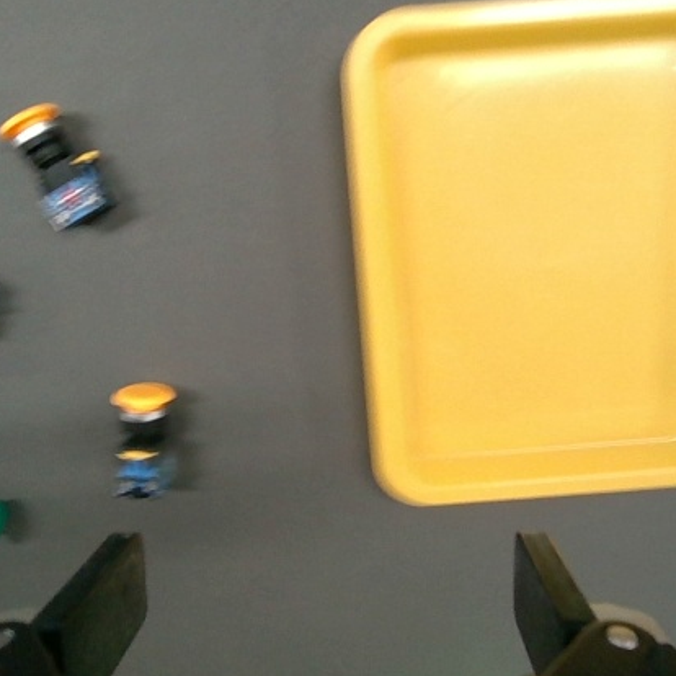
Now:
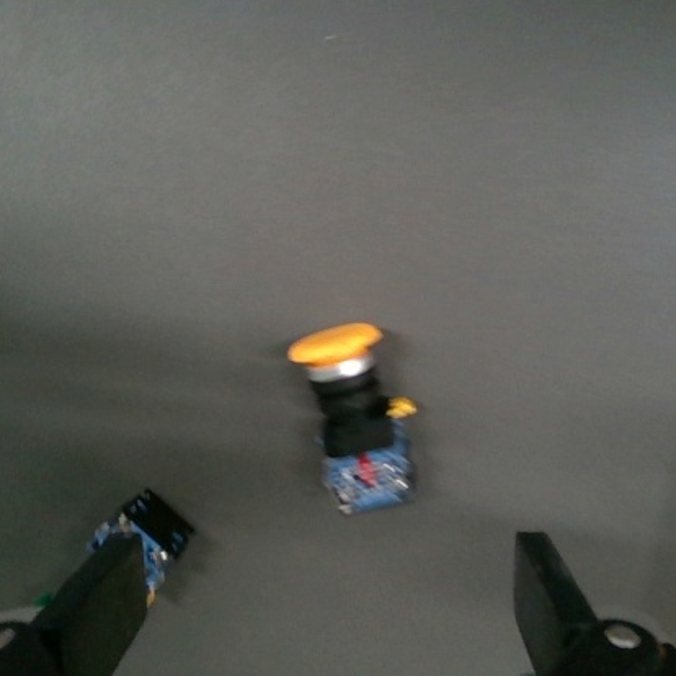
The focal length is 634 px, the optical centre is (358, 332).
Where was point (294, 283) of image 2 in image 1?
[4, 95]
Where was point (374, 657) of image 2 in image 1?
[136, 338]
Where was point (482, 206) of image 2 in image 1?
[103, 11]
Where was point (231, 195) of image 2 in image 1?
out of view
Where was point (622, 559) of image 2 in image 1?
[266, 224]
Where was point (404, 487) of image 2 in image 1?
[97, 201]
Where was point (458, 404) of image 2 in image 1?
[131, 148]
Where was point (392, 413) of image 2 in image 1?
[79, 157]
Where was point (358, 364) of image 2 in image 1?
[42, 126]
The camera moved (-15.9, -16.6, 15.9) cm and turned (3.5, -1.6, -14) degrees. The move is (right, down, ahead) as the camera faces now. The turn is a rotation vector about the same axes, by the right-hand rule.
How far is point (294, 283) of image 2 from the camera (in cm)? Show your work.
In image 1: (4, 95)
Lens distortion: small
Corrected for the turn = (4, 95) rotated by (-3.5, 1.6, 14) degrees = (95, 68)
Disparity in y = 68 − 283 = -215 px
Pixels from centre = 68 − 332 = -264 px
Depth = (focal length × move down − pixels from centre × move ahead) ÷ disparity = (634 × (-16.6) − (-264) × 15.9) ÷ (-215) = (-10524.4 − (-4197.6)) ÷ (-215) = -6326.8 ÷ (-215) = 29.4 cm
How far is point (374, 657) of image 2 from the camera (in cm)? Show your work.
In image 1: (136, 338)
Lens distortion: small
Corrected for the turn = (136, 338) rotated by (-3.5, 1.6, 14) degrees = (156, 325)
Disparity in y = 325 − 657 = -332 px
Pixels from centre = 325 − 332 = -7 px
Depth = (focal length × move down − pixels from centre × move ahead) ÷ disparity = (634 × (-16.6) − (-7) × 15.9) ÷ (-332) = (-10524.4 − (-111.3)) ÷ (-332) = -10413.1 ÷ (-332) = 31.4 cm
